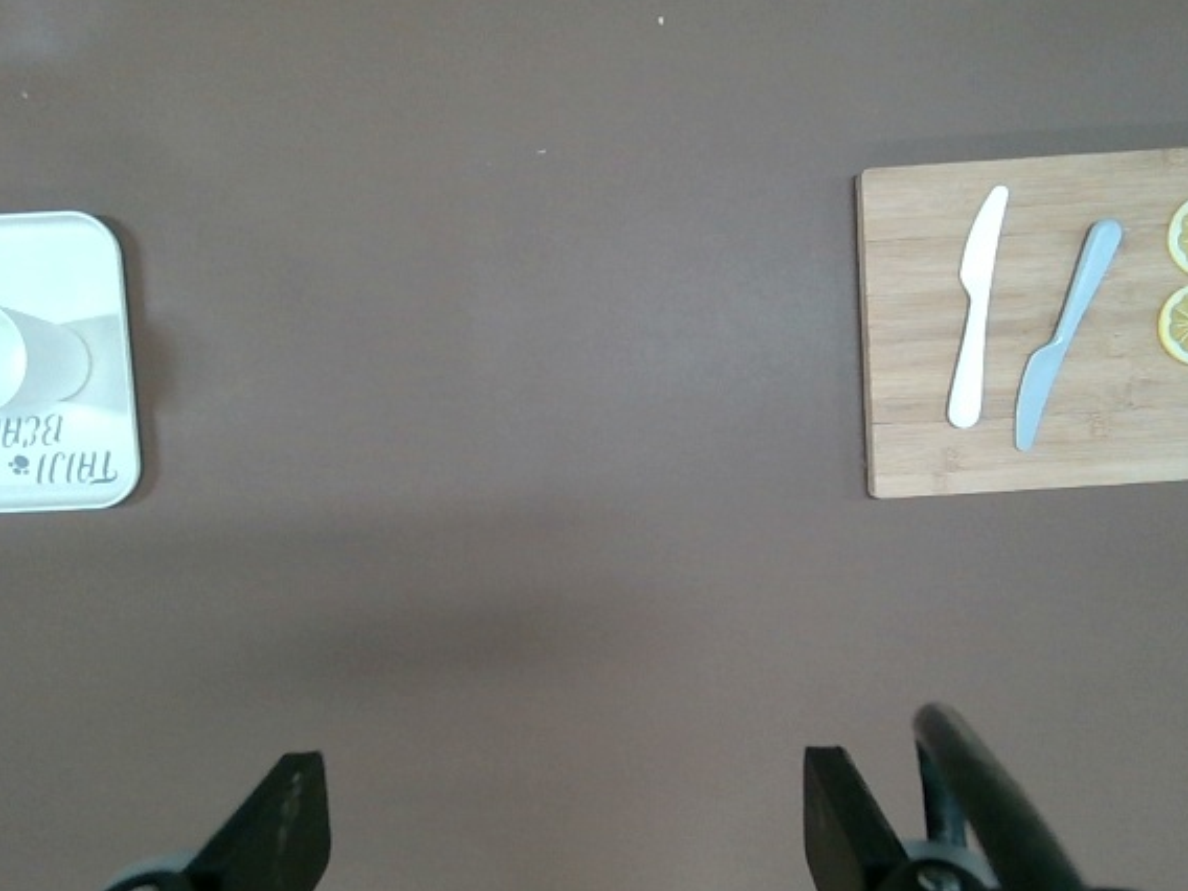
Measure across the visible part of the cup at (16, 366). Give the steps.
Physical span ~ 6.6 cm
Edges: (16, 310), (16, 404)
Span in pixels = 404 - 310 = 94 px
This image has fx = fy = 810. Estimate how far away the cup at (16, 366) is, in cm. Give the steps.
Distance = focal length * physical span / span in pixels = 810 * 6.6 / 94 = 56.9 cm
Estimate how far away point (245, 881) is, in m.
0.117
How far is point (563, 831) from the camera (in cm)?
63.2
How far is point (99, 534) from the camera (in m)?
0.619
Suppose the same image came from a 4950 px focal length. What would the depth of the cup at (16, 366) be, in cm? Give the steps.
Distance = focal length * physical span / span in pixels = 4950 * 6.6 / 94 = 347.6 cm
